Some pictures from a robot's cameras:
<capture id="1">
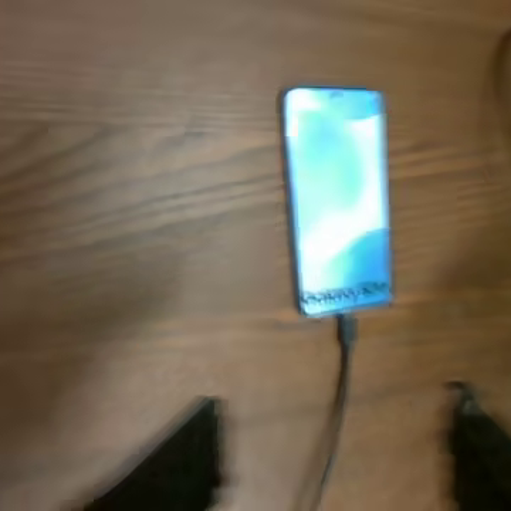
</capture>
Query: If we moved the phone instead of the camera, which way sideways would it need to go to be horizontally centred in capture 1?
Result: left
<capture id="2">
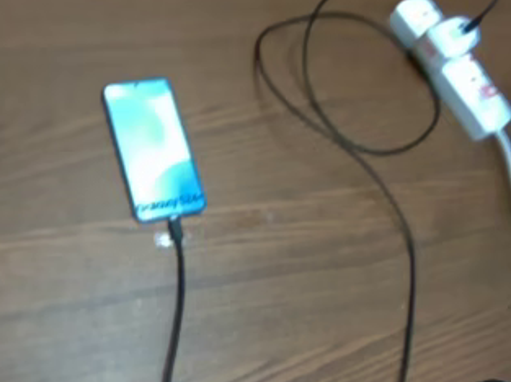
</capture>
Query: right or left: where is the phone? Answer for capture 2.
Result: left
